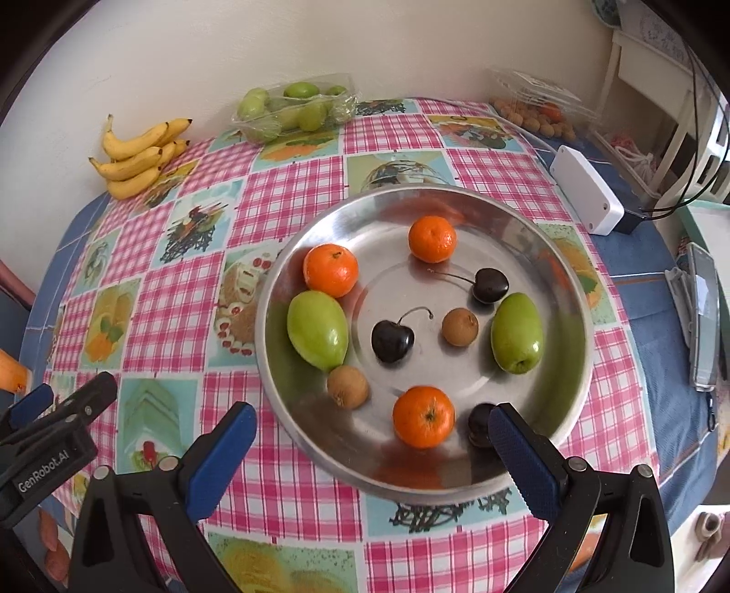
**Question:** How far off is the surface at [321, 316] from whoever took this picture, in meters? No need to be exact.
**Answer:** 0.17

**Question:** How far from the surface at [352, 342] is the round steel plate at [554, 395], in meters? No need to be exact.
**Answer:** 0.15

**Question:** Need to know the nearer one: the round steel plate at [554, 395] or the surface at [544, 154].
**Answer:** round steel plate at [554, 395]

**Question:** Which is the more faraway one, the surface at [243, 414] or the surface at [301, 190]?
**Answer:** surface at [301, 190]

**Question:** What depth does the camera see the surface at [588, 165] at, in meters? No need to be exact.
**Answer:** 0.21

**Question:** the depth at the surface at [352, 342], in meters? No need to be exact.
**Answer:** 0.20

